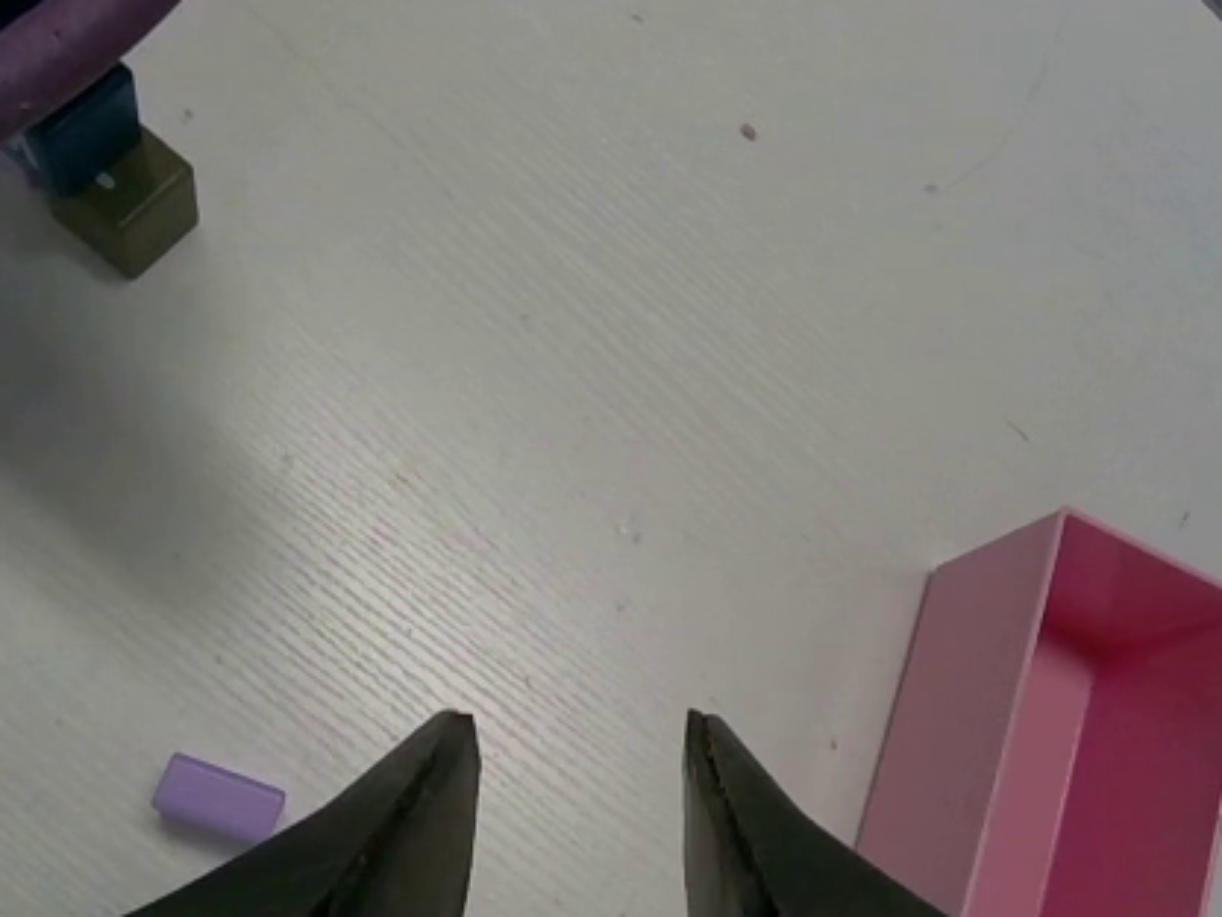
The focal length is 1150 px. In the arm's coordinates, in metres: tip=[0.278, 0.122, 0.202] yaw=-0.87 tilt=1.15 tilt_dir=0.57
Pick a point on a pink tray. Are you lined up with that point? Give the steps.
Pink tray: at (1047, 800)
Going straight down, the gripper lands at: (408, 827)
Gap right in the image ≈ 0.211 m
Gap up in the image ≈ 0.014 m
Image right, in the arm's axes = (cos(yaw), sin(yaw)) = (cos(-0.87), sin(-0.87)) = (0.645, -0.764)
Image up, in the arm's axes = (-sin(yaw), cos(yaw)) = (0.764, 0.645)
Move = gap right × image right + gap up × image up = 0.211 × (0.645, -0.764) + 0.014 × (0.764, 0.645) = (0.147, -0.152) m
Target = tip + move = (0.278, 0.122) + (0.147, -0.152) = (0.425, -0.030) m
Distance to move = √(0.147² + (-0.152)²) = 0.211 m
Lined up (within 0.02 m)? 0.211 ≥ 0.02, so no
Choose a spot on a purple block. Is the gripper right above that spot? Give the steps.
Purple block: at (198, 795)
Going straight down, the gripper lands at: (408, 827)
Gap right in the image ≈ -0.056 m
Gap up in the image ≈ 0.004 m
Image right, in the arm's axes = (cos(yaw), sin(yaw)) = (cos(-0.87), sin(-0.87)) = (0.645, -0.764)
Image up, in the arm's axes = (-sin(yaw), cos(yaw)) = (0.764, 0.645)
Move = gap right × image right + gap up × image up = -0.056 × (0.645, -0.764) + 0.004 × (0.764, 0.645) = (-0.033, 0.045) m
Target = tip + move = (0.278, 0.122) + (-0.033, 0.045) = (0.245, 0.167) m
Distance to move = √((-0.033)² + 0.045²) = 0.056 m
Lined up (within 0.02 m)? 0.056 ≥ 0.02, so no
